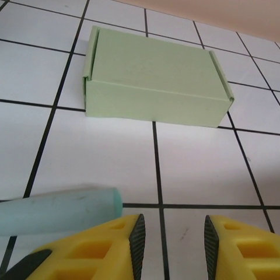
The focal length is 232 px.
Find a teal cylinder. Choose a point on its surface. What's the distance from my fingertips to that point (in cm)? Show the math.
Where the fingertips would meet: at (175, 225), depth ≈ 9.4 cm
Teal cylinder: at (50, 210), depth ≈ 16.0 cm
Ahead = object depth − fingertip depth = 16.0 − 9.4 = 6.6 cm
Right of the fingertips ≈ -8.6 cm
Down from the fingertips ≈ 1.4 cm
Distance = √(ahead² + right² + down²) = √(6.6² + (-8.6)² + 1.4²) = 10.9 cm
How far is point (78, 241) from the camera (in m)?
0.069
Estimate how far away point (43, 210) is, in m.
0.157
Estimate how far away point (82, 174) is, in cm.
18.7
